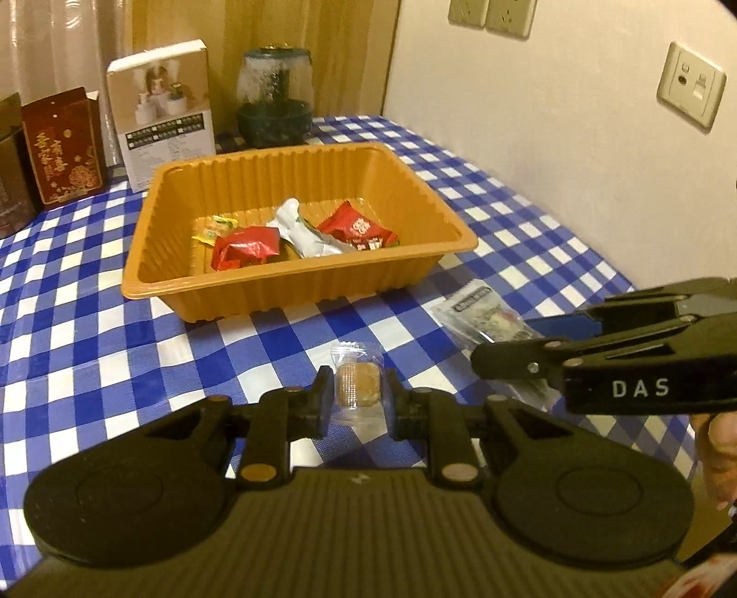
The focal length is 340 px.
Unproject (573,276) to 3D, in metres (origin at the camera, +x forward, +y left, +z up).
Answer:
(0.364, -0.263, 0.018)

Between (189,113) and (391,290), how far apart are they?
349mm

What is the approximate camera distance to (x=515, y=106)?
44.3 cm

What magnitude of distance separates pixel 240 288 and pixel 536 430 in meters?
0.21

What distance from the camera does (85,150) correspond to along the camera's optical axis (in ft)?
1.08

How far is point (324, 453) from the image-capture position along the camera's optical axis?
0.20 meters

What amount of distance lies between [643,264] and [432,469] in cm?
47.9

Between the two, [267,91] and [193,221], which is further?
[267,91]

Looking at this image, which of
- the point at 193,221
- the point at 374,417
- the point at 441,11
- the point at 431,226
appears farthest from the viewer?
the point at 441,11

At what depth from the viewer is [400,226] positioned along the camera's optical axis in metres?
0.36

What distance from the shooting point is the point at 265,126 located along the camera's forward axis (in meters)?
0.47

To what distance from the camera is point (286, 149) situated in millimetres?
363

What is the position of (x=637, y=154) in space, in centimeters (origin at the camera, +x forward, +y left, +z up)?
(31.1, -36.0, 17.7)

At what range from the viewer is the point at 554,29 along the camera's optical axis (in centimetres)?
32.4

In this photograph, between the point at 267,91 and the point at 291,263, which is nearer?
the point at 291,263

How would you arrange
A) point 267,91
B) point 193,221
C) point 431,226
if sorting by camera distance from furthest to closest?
point 267,91 > point 193,221 > point 431,226

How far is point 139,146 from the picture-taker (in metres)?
0.36

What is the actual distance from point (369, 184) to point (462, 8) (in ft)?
1.29

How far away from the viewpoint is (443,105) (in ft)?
1.84

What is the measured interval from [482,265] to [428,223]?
0.09 m

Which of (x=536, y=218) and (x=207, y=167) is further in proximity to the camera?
(x=536, y=218)

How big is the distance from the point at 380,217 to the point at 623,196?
33.8 cm

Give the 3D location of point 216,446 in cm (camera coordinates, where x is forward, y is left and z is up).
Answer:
(7.4, 3.5, -3.9)
